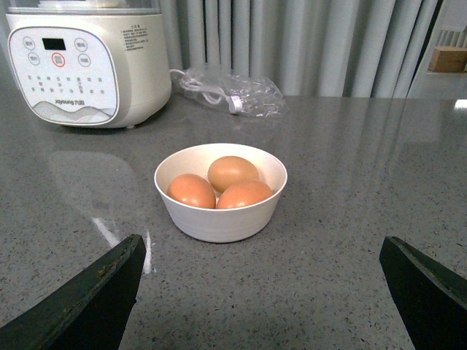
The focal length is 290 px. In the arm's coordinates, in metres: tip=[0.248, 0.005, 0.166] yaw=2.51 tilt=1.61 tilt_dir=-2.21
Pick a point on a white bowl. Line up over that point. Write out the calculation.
White bowl: at (209, 225)
Where the gripper would land: below the image
Offset right in the image ≈ -0.029 m
Offset up in the image ≈ 0.105 m
Image right, in the arm's axes = (cos(yaw), sin(yaw)) = (cos(2.51), sin(2.51)) = (-0.807, 0.590)
Image up, in the arm's axes = (-sin(yaw), cos(yaw)) = (-0.590, -0.807)
Move = offset right × image right + offset up × image up = -0.029 × (-0.807, 0.590) + 0.105 × (-0.590, -0.807) = (-0.039, -0.102) m
Goal = tip + move = (0.248, 0.005) + (-0.039, -0.102) = (0.209, -0.097) m
Distance to move = √((-0.039)² + (-0.102)²) = 0.109 m
Lined up to begin with (within 0.02 m)? 0.109 ≥ 0.02, so no
